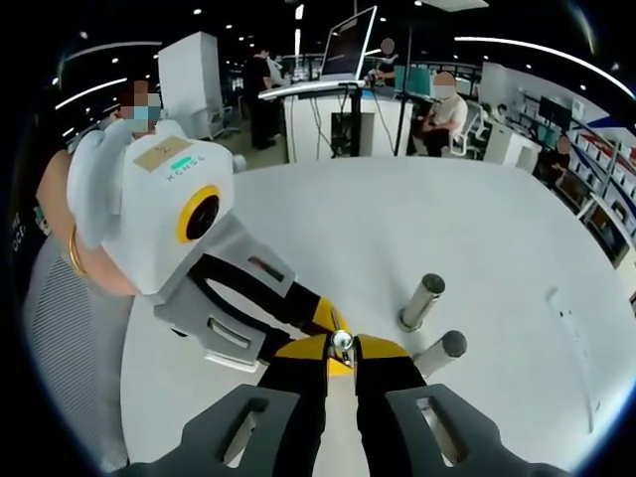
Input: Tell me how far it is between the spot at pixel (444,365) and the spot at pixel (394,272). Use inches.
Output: 4.9 inches
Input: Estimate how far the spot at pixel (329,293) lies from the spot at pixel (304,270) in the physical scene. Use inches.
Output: 1.6 inches
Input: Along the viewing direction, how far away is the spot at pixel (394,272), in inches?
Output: 8.8 inches
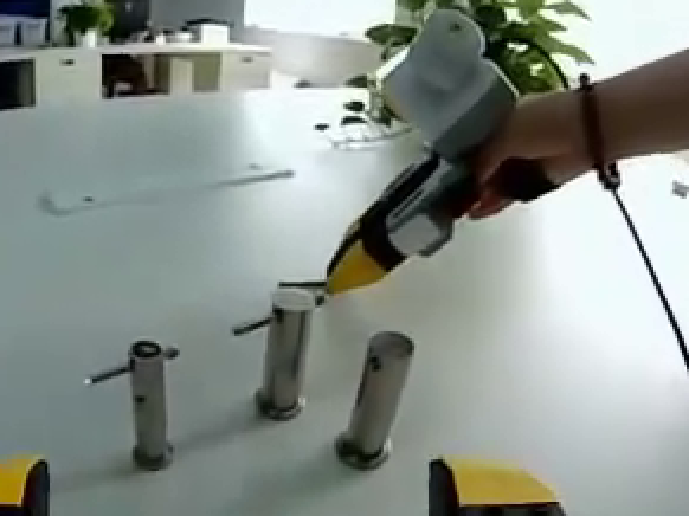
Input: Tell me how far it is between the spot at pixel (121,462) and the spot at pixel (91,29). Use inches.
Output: 130.3 inches
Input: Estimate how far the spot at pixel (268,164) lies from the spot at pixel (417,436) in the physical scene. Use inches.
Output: 18.1 inches
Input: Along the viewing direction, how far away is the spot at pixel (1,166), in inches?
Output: 20.0 inches
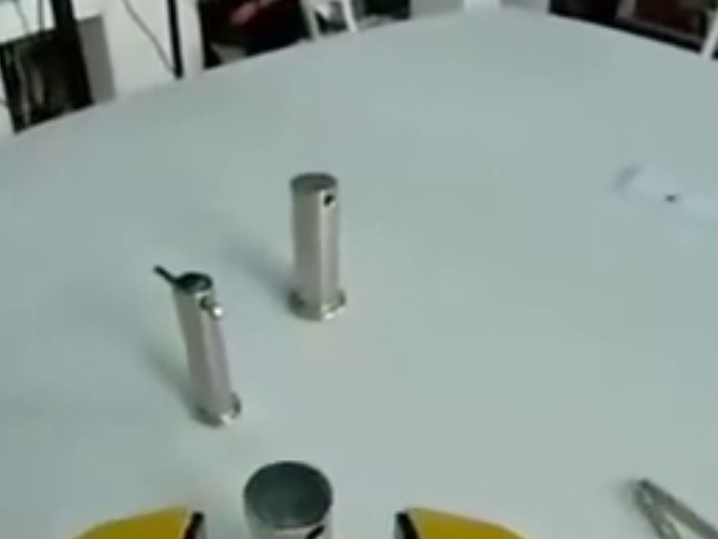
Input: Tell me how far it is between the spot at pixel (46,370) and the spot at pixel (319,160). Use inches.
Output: 9.5 inches
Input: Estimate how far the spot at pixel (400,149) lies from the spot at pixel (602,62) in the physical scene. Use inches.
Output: 16.5 inches
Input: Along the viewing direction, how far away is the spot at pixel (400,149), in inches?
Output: 16.7 inches
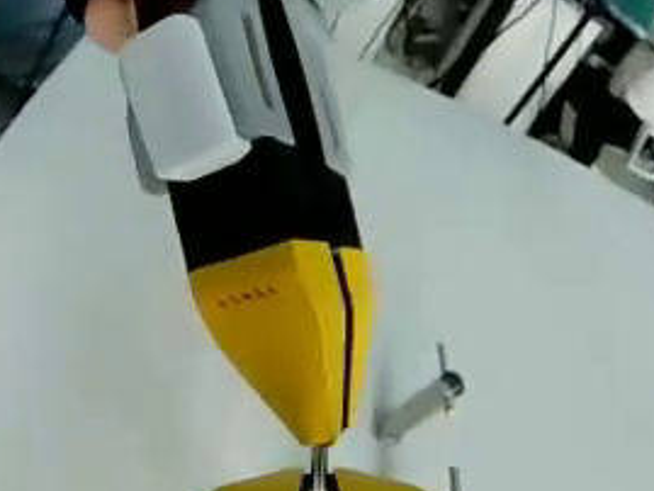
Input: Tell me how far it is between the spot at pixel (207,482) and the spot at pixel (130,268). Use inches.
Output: 4.7 inches
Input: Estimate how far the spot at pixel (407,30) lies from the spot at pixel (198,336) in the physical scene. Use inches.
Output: 94.8 inches
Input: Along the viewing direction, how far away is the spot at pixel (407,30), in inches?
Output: 92.4 inches
